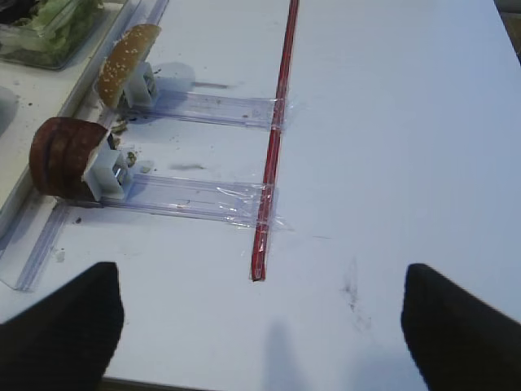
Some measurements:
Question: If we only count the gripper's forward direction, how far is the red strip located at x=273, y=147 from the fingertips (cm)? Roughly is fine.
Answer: 26 cm

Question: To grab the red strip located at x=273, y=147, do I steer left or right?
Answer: Right

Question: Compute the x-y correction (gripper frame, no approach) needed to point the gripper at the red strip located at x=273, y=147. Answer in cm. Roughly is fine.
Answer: Right 1 cm / down 3 cm

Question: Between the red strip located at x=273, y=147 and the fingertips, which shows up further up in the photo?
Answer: The red strip located at x=273, y=147

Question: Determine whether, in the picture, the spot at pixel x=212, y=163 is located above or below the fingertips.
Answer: Above

